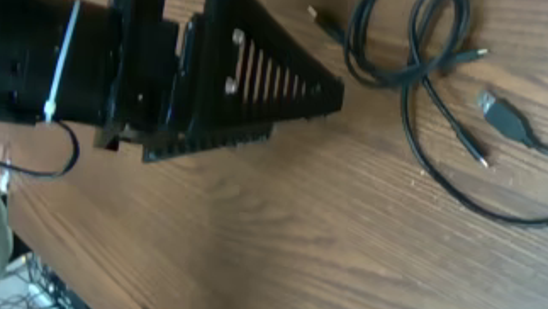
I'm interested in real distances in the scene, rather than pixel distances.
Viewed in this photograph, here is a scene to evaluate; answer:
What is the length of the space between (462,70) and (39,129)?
660 millimetres

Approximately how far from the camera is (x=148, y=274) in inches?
25.37

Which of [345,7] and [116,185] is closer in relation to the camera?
[345,7]

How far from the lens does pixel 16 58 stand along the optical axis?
240mm

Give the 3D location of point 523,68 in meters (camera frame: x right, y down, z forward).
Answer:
(0.154, -0.053, 0.325)

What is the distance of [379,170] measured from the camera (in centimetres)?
40.6

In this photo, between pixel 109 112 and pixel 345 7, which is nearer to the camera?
pixel 109 112

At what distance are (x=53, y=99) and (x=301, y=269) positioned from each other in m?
0.279

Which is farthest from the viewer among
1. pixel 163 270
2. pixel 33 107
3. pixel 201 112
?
pixel 163 270

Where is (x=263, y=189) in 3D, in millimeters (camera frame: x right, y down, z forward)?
(-7, 32, 499)

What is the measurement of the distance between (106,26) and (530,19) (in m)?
0.239

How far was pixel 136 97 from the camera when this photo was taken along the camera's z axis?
23.6 cm

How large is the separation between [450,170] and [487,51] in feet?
0.267

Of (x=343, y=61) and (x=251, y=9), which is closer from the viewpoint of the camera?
(x=251, y=9)

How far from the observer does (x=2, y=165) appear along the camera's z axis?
3.019 ft

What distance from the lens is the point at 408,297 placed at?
15.39 inches

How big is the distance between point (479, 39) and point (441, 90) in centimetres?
4.1

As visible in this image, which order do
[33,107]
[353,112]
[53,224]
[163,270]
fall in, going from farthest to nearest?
[53,224]
[163,270]
[353,112]
[33,107]

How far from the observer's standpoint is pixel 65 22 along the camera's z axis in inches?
9.67

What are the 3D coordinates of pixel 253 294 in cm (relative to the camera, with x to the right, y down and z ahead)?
(-1.7, 13.2, 51.6)

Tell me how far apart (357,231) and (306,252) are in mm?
60

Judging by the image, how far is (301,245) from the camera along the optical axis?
1.537 ft

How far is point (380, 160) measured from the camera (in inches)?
15.92
